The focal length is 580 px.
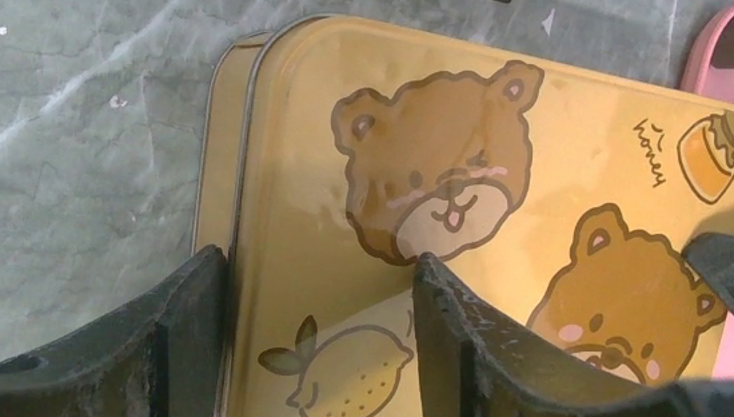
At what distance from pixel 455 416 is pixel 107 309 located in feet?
0.401

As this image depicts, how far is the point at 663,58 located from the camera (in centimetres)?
27.3

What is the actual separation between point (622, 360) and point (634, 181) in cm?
6.1

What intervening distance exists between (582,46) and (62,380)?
239 millimetres

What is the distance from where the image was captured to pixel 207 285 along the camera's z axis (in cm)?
11.6

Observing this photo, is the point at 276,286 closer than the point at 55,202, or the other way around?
the point at 276,286

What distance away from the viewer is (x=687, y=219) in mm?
195

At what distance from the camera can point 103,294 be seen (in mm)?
172

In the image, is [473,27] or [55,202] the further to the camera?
[473,27]

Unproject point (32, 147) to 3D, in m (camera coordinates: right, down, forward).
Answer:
(-0.092, -0.017, 0.154)

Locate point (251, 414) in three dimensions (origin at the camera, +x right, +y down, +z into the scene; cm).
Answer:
(-2.7, 4.8, 13.5)

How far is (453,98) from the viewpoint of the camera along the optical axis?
0.471ft

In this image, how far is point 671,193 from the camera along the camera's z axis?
0.189m

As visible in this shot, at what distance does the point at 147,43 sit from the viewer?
16.2 cm

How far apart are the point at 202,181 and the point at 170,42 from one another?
0.137 feet

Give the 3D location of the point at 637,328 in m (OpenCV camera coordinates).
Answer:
(0.090, 0.040, 0.194)

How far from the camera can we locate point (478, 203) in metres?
0.154

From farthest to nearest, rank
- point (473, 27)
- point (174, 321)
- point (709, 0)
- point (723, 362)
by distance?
point (723, 362)
point (709, 0)
point (473, 27)
point (174, 321)

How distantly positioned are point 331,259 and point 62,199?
8.3cm

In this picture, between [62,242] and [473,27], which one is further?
[473,27]

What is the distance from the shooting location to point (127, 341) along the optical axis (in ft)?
0.277

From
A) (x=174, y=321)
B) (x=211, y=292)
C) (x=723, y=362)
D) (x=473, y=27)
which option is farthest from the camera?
(x=723, y=362)

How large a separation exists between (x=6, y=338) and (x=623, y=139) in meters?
0.190
